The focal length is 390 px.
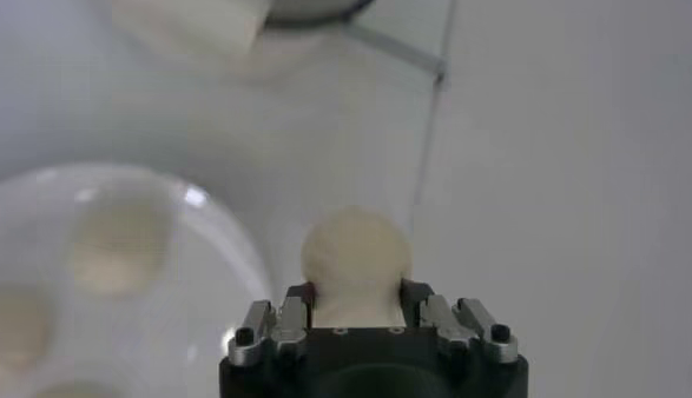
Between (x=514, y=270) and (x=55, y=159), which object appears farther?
(x=514, y=270)

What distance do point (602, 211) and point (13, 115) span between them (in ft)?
2.929

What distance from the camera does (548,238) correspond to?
2.205 ft

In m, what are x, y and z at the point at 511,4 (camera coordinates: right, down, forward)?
(0.278, -0.328, 0.655)

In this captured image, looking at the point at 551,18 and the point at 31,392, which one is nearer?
the point at 31,392

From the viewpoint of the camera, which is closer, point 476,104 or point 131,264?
point 131,264

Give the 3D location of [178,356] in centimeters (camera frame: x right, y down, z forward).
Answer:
(-17.0, 16.0, 38.8)

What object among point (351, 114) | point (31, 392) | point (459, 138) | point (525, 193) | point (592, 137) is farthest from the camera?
point (592, 137)

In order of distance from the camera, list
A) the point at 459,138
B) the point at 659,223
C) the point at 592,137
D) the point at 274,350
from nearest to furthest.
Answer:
the point at 274,350 → the point at 459,138 → the point at 592,137 → the point at 659,223

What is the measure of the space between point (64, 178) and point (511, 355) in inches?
14.57

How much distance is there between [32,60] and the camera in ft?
1.135

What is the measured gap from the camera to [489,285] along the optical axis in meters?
0.602

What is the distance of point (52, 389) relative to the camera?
33.8 cm

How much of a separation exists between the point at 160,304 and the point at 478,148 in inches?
18.99

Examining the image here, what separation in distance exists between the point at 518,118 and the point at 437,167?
198 mm

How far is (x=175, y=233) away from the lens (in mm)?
388

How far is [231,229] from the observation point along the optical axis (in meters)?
0.398

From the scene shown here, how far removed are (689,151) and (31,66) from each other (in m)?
1.242

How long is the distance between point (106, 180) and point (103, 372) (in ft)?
0.592

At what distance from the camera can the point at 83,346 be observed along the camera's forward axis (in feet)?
1.152

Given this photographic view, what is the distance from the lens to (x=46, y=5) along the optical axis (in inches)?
13.90

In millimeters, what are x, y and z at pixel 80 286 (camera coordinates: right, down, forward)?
(-245, 81, 352)

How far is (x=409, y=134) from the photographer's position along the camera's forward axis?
542 mm
